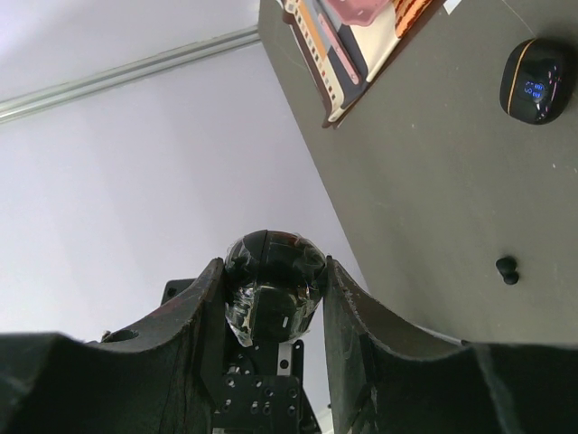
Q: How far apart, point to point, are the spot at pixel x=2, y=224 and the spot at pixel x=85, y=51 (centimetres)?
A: 41.2 centimetres
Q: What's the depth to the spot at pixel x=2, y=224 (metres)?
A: 0.756 metres
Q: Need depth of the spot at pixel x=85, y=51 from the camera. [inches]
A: 28.3 inches
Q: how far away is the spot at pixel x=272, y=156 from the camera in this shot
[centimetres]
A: 84.7 centimetres
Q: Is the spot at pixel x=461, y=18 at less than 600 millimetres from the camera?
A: yes
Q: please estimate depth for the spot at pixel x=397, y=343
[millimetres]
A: 68 millimetres
